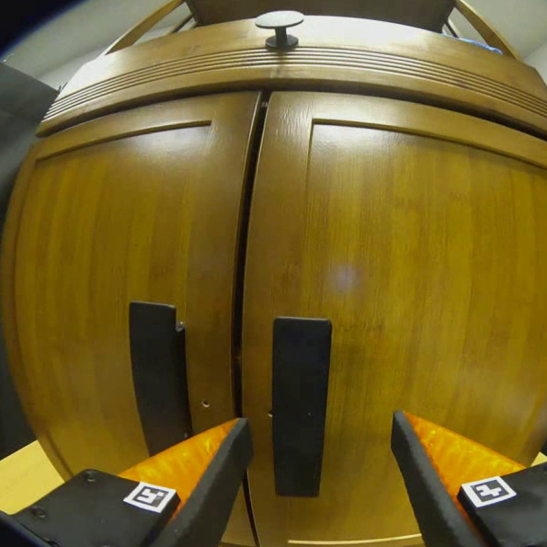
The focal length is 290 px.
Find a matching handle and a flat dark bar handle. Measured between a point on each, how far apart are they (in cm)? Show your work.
Matching handle: at (158, 375), depth ≈ 14.8 cm
Flat dark bar handle: at (300, 404), depth ≈ 15.6 cm
Offset in the image plane ≈ 8.5 cm
Depth offset = 15.6 - 14.8 = 0.8 cm
Distance = √(offset in the image plane² + depth offset²) = √(8.5² + 0.8²) = 8.5 cm
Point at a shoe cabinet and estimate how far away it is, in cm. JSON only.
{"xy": [296, 260], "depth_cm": 18.4}
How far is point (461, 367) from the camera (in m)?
0.19
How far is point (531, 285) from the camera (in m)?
0.18
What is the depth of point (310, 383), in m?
0.15
